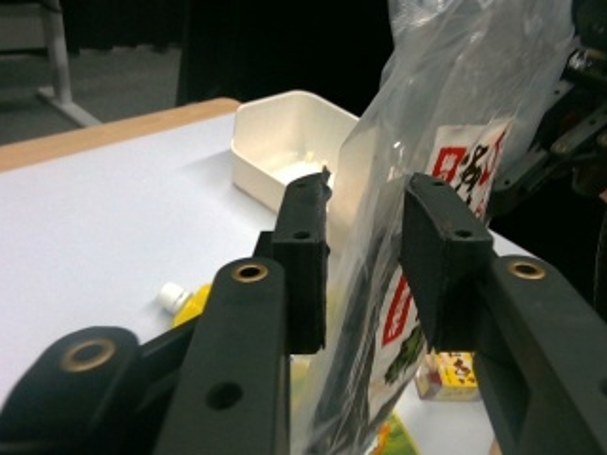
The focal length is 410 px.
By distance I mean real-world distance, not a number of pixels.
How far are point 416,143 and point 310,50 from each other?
110.4 cm

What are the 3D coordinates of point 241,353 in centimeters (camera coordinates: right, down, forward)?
(-0.8, 1.8, 5.8)

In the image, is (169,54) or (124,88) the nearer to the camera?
(124,88)

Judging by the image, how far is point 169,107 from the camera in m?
2.09

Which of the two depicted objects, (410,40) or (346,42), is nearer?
(410,40)

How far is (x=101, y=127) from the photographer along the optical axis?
22.58 inches

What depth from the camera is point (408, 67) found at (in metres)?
0.10

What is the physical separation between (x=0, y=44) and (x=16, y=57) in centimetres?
57.6

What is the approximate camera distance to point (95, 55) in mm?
2369

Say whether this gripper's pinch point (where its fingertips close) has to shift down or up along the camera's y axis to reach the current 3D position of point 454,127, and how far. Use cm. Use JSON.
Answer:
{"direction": "up", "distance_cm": 2.4}

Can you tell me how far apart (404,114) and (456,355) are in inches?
11.69

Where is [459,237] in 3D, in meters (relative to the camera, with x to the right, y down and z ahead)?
(0.031, 0.002, 0.078)

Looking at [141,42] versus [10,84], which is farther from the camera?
[141,42]

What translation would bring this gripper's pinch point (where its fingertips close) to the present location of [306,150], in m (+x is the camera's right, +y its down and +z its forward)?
(-0.009, -0.103, 0.473)

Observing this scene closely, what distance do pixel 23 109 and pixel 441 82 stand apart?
2.11 metres

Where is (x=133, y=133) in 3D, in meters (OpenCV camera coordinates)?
(-0.227, -0.126, 0.575)

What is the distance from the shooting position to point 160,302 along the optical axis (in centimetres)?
34.1

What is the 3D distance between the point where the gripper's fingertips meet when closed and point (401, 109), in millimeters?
27

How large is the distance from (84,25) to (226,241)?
239.5cm

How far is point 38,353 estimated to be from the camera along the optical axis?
29.6cm

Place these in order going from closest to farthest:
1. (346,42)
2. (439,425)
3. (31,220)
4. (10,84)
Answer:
(439,425)
(31,220)
(346,42)
(10,84)

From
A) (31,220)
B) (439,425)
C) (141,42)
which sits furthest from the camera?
(141,42)

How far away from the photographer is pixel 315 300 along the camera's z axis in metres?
0.08

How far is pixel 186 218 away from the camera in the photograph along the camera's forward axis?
0.44 metres

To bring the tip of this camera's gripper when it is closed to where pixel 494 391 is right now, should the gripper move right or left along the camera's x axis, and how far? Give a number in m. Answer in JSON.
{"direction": "right", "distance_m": 0.021}

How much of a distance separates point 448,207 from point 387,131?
25 millimetres

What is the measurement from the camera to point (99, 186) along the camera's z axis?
1.466 feet
